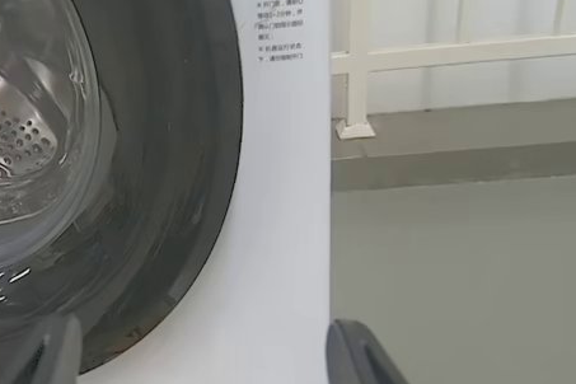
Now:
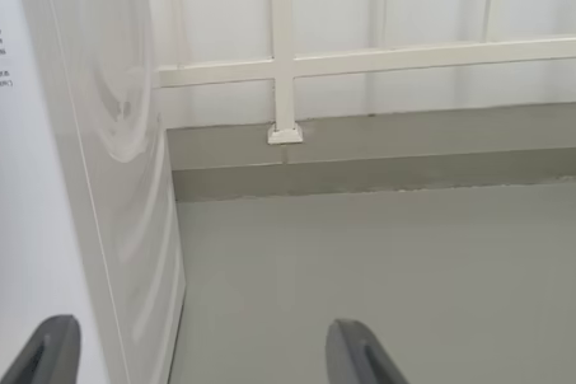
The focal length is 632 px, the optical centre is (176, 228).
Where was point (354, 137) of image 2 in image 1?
[424, 130]
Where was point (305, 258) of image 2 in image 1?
[405, 248]
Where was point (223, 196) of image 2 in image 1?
hidden
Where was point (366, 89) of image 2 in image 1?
[429, 83]
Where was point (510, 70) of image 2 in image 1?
[569, 63]
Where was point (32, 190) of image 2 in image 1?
[299, 167]
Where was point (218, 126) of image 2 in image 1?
hidden
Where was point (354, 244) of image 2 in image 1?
[449, 233]
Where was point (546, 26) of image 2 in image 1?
out of view
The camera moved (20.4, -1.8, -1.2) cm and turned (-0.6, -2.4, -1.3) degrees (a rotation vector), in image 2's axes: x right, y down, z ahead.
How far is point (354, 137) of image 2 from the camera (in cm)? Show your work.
Same point in image 1: (424, 130)
Lens distortion: small
With the camera's turn undone = (424, 130) rotated by (0.6, 2.4, 1.3) degrees = (458, 127)
Shift in x = 458 − 354 = 104 px
Pixels from centre = 458 − 176 = 282 px
Depth = (focal length × move right − pixels from centre × move ahead) ÷ shift = (632 × 20.4 − 282 × (-1.2)) ÷ 104 = (12892.8 − (-338.4)) ÷ 104 = 13231.2 ÷ 104 = 127.2 cm
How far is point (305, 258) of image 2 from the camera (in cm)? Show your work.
Same point in image 1: (405, 248)
Lens distortion: small
With the camera's turn undone = (405, 248) rotated by (0.6, 2.4, 1.3) degrees = (435, 247)
Shift in x = 435 − 305 = 130 px
Pixels from centre = 435 − 176 = 259 px
Depth = (focal length × move right − pixels from centre × move ahead) ÷ shift = (632 × 20.4 − 259 × (-1.2)) ÷ 130 = (12892.8 − (-310.8)) ÷ 130 = 13203.6 ÷ 130 = 101.6 cm
